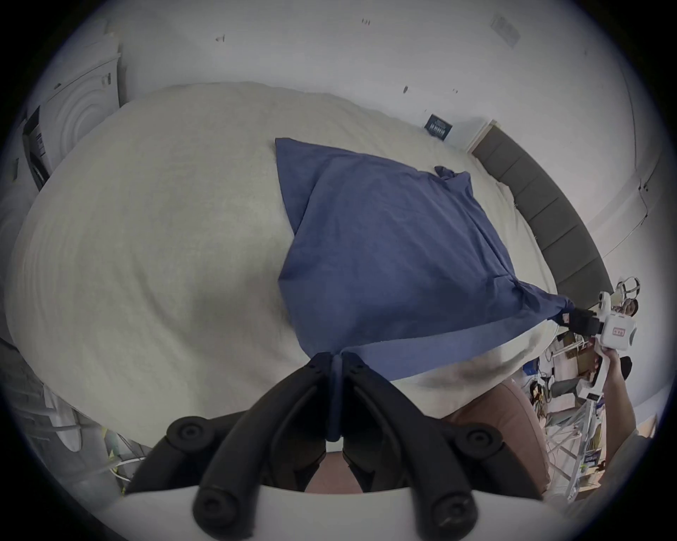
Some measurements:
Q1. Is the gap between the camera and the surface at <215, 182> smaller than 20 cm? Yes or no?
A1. No

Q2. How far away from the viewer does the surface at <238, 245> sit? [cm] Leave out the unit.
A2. 22.5

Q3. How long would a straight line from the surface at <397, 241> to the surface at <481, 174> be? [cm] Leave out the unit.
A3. 90.0

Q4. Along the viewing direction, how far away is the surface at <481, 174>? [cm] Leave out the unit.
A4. 77.5

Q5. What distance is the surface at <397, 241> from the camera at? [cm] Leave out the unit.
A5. 31.8

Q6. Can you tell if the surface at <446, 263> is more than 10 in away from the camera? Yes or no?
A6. Yes

